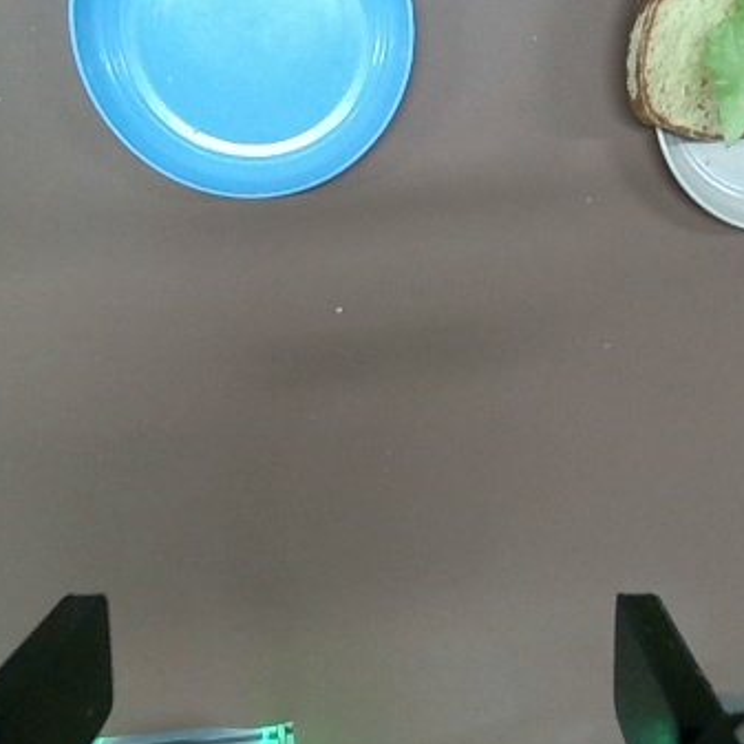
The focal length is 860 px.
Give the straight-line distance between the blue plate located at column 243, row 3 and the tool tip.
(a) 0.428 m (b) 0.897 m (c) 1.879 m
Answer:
a
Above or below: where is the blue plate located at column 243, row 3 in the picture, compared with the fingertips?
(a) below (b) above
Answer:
b
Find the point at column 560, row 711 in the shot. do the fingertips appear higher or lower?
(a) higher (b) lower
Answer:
a
